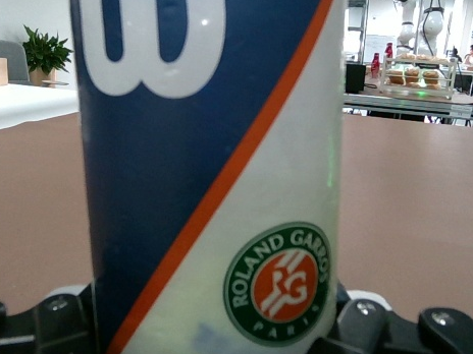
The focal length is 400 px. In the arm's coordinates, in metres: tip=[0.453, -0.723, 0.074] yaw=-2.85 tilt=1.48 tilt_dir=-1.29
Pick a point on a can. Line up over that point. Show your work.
Can: at (209, 113)
Going straight down, the gripper lands: below the image
Gap right in the image ≈ -0.002 m
Gap up in the image ≈ -0.078 m, after correcting for the viewing angle (in raw pixels, the point is above the landing spot)
Image right, in the arm's axes = (cos(yaw), sin(yaw)) = (cos(-2.85), sin(-2.85)) = (-0.958, -0.287)
Image up, in the arm's axes = (-sin(yaw), cos(yaw)) = (0.287, -0.958)
Move = gap right × image right + gap up × image up = -0.002 × (-0.958, -0.287) + (-0.078) × (0.287, -0.958) = (-0.020, 0.075) m
New position = tip + move = (0.453, -0.723) + (-0.020, 0.075) = (0.433, -0.648) m
Distance to move = √((-0.020)² + 0.075²) = 0.078 m
Lined up before the move (within 0.02 m)? 0.078 ≥ 0.02, so no
